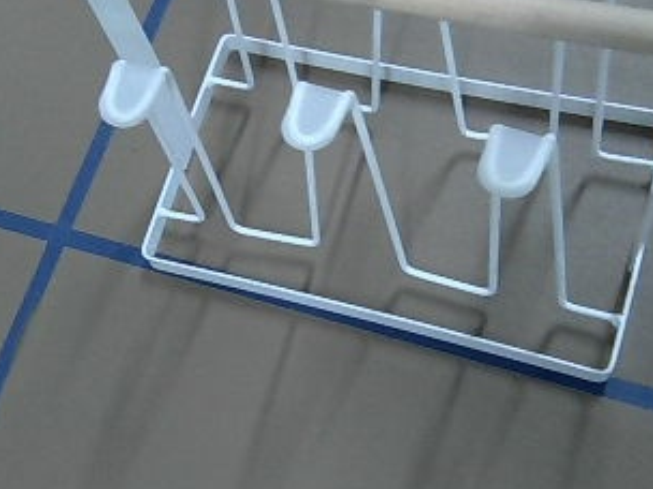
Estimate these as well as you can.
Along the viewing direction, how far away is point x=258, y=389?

Roughly 46.8 cm

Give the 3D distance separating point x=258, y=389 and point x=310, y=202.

Roughly 9.3 cm

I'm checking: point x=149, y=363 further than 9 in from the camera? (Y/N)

Y

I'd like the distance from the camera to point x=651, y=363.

Roughly 44.7 cm

